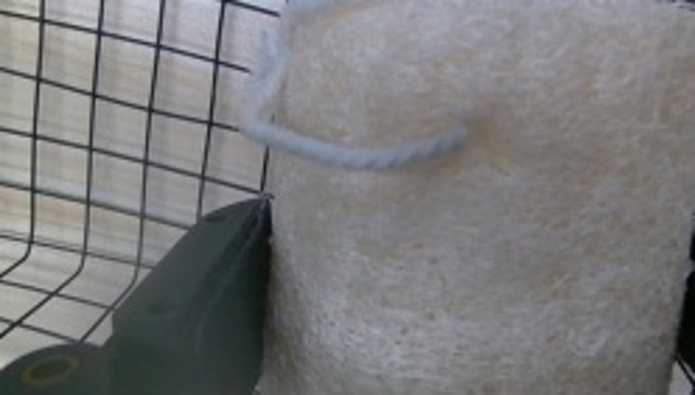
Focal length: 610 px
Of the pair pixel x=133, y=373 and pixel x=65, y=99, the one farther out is pixel x=65, y=99.
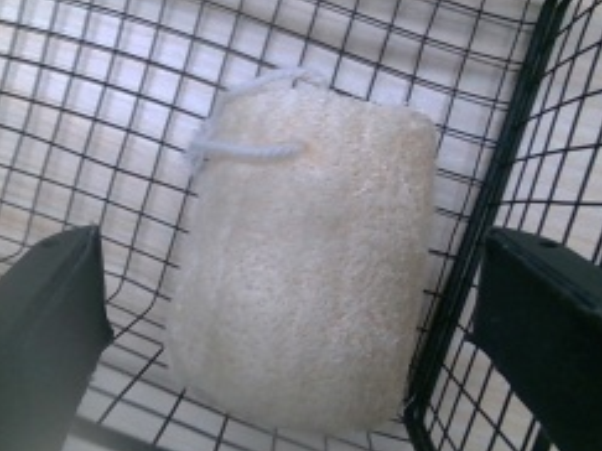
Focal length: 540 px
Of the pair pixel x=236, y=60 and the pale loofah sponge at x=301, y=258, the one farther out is pixel x=236, y=60.
